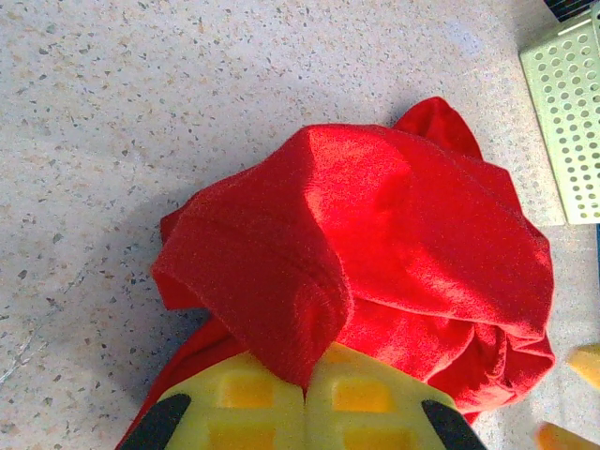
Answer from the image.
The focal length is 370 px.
> Determine the distance from the spot at pixel (327, 371) to the spot at pixel (124, 359). Use centimeters.
13.4cm
> Which has more distance from the camera: the spot at pixel (18, 361) or the spot at pixel (327, 371)?
the spot at pixel (18, 361)
> Farther one, the spot at pixel (457, 133) or the spot at pixel (596, 290)?
the spot at pixel (596, 290)
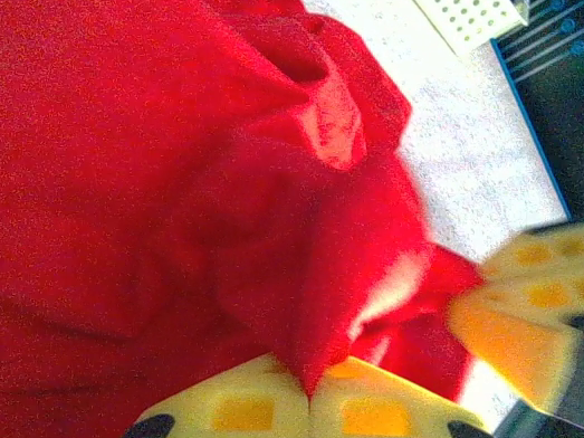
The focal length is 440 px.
> Determine the distance from the spot at pixel (72, 349) to the spot at pixel (68, 136). Use centimeters.
7.1cm
> Which has more distance from the camera: the spot at pixel (131, 305) or the spot at pixel (434, 234)?
the spot at pixel (434, 234)
> Farther one, the spot at pixel (107, 359) or the spot at pixel (374, 275)?
the spot at pixel (107, 359)
